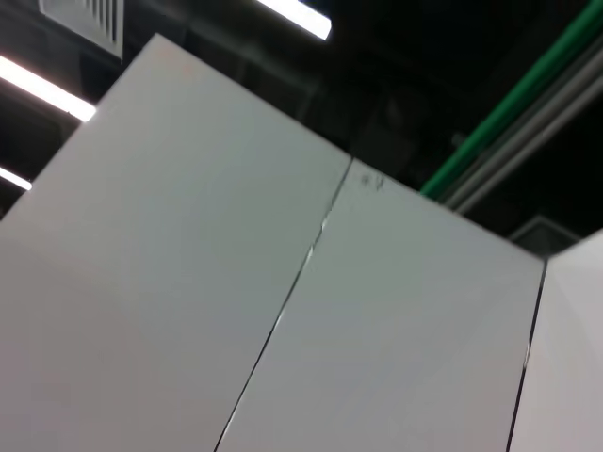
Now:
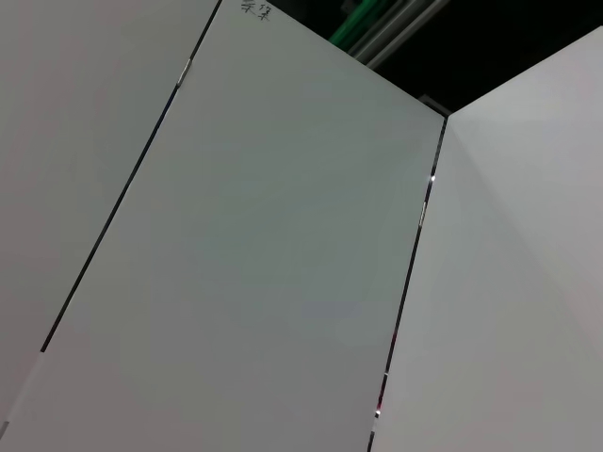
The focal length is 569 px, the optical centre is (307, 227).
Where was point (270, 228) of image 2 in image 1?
[387, 366]
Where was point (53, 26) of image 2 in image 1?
[224, 212]
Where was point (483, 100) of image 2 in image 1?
[579, 249]
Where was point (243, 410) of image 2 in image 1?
out of view
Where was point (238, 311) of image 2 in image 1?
[360, 440]
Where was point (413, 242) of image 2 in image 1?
[519, 380]
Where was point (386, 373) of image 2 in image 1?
out of view
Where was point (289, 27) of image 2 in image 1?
[400, 195]
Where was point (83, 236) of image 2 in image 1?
[241, 373]
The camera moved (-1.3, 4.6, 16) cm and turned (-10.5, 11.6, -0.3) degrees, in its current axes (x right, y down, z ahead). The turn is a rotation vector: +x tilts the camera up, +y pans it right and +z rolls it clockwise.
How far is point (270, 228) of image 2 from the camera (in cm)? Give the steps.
Match in image 1: (387, 366)
Lens distortion: small
With the camera's turn undone = (387, 366) rotated by (10.5, -11.6, 0.3) degrees = (270, 258)
Disparity in y = 258 − 228 = 30 px
Pixels from centre = 258 − 227 = 31 px
Depth = (focal length × move down − pixels from centre × move ahead) / disparity = (569 × 4.6 − 31 × 16) / 30 = (2617.4 − 496) / 30 = 2121.4 / 30 = 70.7 cm
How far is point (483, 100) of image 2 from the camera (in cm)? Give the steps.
Match in image 1: (579, 249)
Lens distortion: small
With the camera's turn undone = (579, 249) rotated by (10.5, -11.6, 0.3) degrees = (450, 147)
Disparity in y = 147 − 100 = 47 px
Pixels from centre = 147 − 227 = -80 px
Depth = (focal length × move down − pixels from centre × move ahead) / disparity = (569 × 4.6 − (-80) × 16) / 47 = (2617.4 − (-1280)) / 47 = 3897.4 / 47 = 82.9 cm
